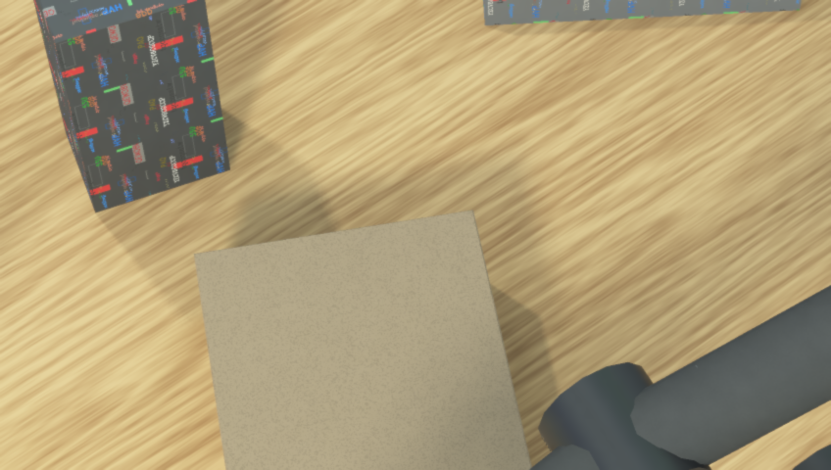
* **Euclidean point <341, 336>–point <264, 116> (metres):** 0.2
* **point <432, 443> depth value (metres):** 1.3
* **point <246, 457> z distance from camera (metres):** 1.3
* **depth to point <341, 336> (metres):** 1.3
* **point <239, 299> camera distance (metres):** 1.3
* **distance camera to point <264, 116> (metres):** 1.5
